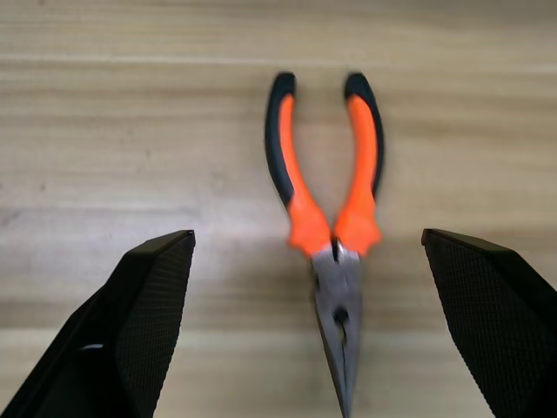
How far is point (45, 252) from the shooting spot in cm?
16.7

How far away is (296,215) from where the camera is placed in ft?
0.553

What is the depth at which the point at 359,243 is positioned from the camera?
170mm

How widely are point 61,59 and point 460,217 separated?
231mm

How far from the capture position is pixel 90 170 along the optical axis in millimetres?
174

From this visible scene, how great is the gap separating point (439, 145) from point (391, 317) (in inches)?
3.76

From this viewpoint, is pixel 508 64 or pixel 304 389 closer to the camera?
pixel 304 389

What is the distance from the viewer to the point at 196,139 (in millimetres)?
180

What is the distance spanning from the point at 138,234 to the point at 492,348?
153 mm

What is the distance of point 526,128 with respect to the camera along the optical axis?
0.192m

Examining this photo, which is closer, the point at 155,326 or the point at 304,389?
the point at 155,326

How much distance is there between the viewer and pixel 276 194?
17.8cm

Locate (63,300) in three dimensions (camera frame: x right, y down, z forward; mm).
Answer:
(-105, 44, 164)

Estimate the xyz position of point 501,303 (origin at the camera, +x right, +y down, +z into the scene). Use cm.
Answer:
(4.6, 1.9, 7.0)

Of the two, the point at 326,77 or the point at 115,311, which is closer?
the point at 115,311

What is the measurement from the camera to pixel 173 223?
0.173 metres

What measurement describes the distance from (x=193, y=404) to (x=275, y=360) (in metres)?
0.044

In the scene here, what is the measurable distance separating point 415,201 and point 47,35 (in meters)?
0.219

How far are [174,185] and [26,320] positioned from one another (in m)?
0.096

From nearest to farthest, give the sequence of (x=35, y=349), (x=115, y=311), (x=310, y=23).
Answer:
(x=115, y=311), (x=35, y=349), (x=310, y=23)

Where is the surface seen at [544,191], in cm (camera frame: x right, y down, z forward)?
(14.6, -1.1, 18.6)

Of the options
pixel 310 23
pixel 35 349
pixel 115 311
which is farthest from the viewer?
pixel 310 23

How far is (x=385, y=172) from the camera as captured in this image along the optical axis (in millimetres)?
181
